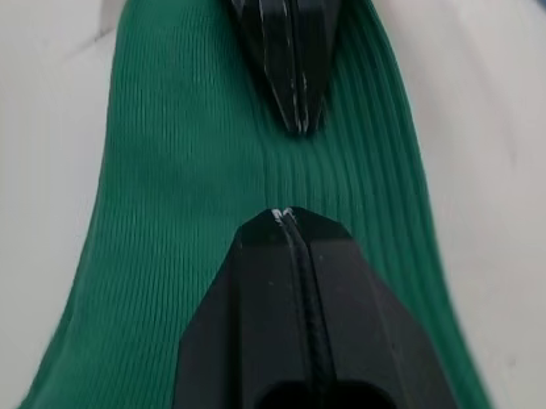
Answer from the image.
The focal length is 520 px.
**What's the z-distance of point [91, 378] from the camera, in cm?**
approximately 10 centimetres

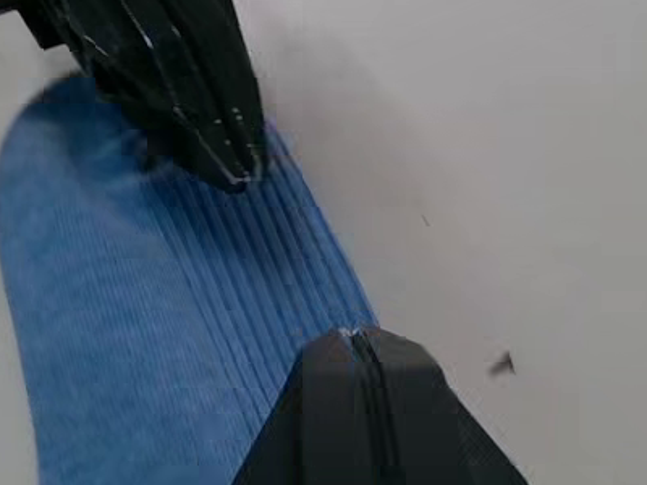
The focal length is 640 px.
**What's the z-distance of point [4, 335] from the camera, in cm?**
approximately 13 centimetres

